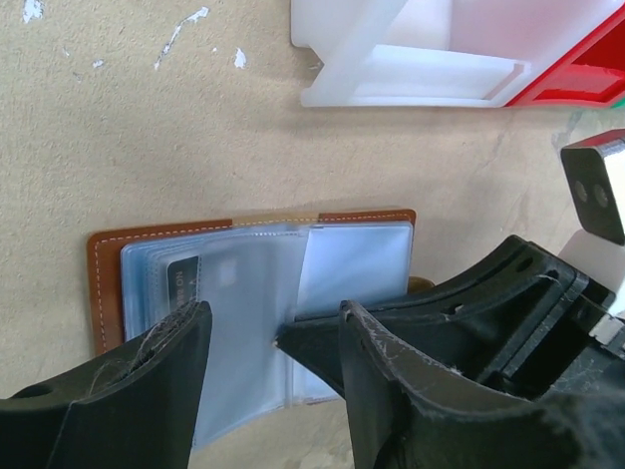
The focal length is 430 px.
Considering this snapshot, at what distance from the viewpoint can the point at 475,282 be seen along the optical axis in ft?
0.634

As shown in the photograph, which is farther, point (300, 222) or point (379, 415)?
point (300, 222)

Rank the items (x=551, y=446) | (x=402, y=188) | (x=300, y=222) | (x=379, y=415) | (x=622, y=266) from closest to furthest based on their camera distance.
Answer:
1. (x=551, y=446)
2. (x=379, y=415)
3. (x=622, y=266)
4. (x=300, y=222)
5. (x=402, y=188)

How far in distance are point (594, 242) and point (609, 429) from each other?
0.187m

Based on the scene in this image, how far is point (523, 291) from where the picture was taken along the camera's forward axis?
0.171 meters

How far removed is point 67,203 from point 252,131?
0.077m

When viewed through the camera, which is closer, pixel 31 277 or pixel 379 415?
pixel 379 415

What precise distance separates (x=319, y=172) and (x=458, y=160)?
0.103 m

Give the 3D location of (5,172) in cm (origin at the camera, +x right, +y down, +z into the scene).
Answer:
(-9.9, -2.0, 13.3)

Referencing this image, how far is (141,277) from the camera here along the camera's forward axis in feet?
0.519

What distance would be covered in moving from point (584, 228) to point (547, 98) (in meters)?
0.082

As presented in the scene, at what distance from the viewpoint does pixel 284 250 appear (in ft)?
0.633

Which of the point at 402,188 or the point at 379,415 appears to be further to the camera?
the point at 402,188

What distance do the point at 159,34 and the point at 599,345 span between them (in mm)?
192

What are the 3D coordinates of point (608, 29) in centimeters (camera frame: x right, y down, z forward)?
(12.6, -8.7, 18.6)

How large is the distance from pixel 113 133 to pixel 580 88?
25.9 cm

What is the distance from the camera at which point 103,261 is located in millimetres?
155

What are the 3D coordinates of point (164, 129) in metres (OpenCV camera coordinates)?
(-0.056, -0.039, 0.159)

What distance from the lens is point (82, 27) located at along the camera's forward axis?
0.136 metres

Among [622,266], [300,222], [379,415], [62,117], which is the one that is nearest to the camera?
[379,415]

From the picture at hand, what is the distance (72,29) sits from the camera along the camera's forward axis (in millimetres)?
135

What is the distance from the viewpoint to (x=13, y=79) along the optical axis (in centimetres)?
12.8

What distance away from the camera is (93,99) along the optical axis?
5.62 inches
